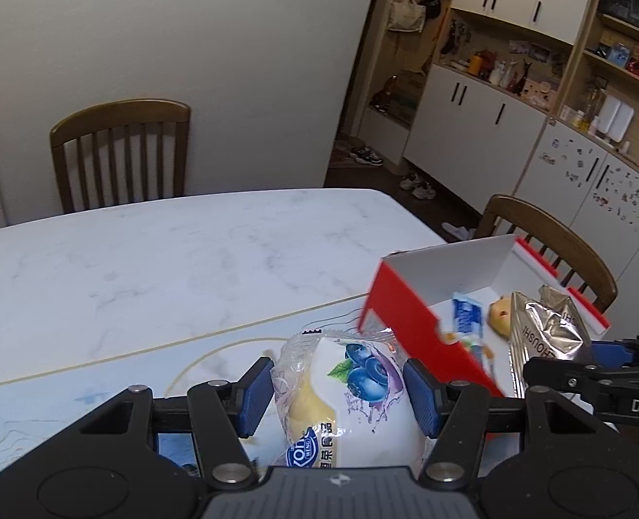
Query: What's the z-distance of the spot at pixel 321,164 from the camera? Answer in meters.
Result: 1.495
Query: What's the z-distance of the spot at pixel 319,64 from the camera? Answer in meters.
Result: 1.192
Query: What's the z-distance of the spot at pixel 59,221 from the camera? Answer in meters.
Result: 0.482
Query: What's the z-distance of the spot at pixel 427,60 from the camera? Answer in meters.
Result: 2.381
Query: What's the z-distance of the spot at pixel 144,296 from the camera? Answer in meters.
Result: 0.415
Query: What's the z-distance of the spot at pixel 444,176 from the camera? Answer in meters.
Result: 2.445
